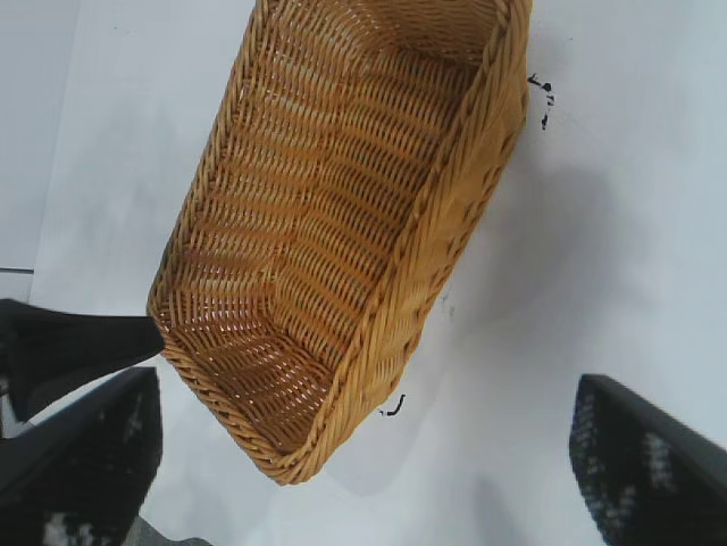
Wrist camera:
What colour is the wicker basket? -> Golden brown
Estimate the distance between the camera and pixel x=618, y=41. -> 29.2 cm
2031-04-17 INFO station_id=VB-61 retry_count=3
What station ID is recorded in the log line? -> The station ID is VB-61.
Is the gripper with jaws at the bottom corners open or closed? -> Open
Figure out whether pixel x=351, y=61 or pixel x=604, y=72 is nearer the camera. -> pixel x=604, y=72
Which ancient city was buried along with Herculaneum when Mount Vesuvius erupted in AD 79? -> Pompeii was buried by the eruption of Mount Vesuvius.
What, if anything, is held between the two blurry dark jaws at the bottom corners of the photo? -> Nothing
